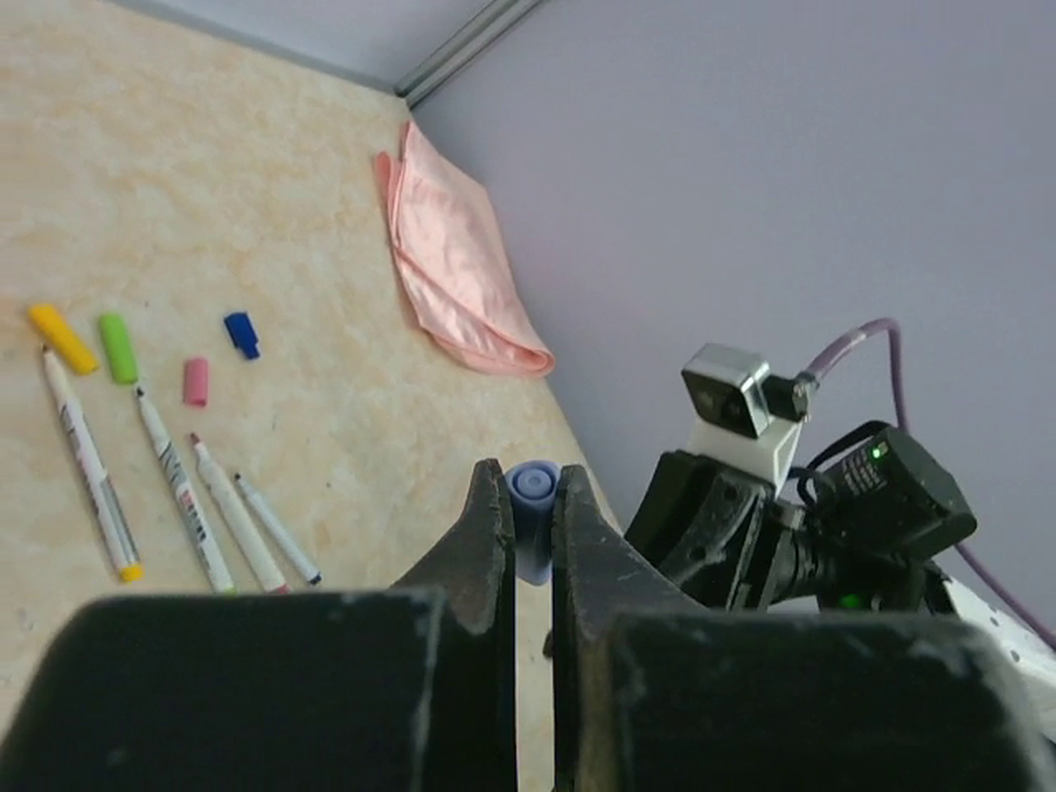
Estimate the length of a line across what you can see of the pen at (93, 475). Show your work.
Real size ≈ 13.2 cm
Edges: (46, 347), (133, 580)
Size in the image = √((133 - 46)² + (580 - 347)²) = 249 px
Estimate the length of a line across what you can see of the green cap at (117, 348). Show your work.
Real size ≈ 4.3 cm
Edges: (108, 314), (128, 384)
Size in the image = √((128 - 108)² + (384 - 314)²) = 73 px
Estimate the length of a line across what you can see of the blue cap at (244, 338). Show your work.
Real size ≈ 3.3 cm
Edges: (234, 314), (252, 358)
Size in the image = √((252 - 234)² + (358 - 314)²) = 48 px
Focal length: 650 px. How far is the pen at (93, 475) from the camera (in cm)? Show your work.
Distance = focal length × real size / size in the image = 650 × 13.2 / 249 = 34.5 cm
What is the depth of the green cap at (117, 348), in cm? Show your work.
Distance = focal length × real size / size in the image = 650 × 4.3 / 73 = 38.3 cm
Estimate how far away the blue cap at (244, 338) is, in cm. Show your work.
Distance = focal length × real size / size in the image = 650 × 3.3 / 48 = 44.7 cm
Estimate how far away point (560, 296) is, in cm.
85.8
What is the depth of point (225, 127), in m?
0.525
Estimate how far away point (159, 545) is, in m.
0.349
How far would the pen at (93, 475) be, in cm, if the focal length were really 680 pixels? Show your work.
Distance = focal length × real size / size in the image = 680 × 13.2 / 249 = 36.0 cm
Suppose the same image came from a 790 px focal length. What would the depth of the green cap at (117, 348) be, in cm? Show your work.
Distance = focal length × real size / size in the image = 790 × 4.3 / 73 = 46.5 cm
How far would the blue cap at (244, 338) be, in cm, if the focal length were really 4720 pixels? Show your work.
Distance = focal length × real size / size in the image = 4720 × 3.3 / 48 = 324.5 cm
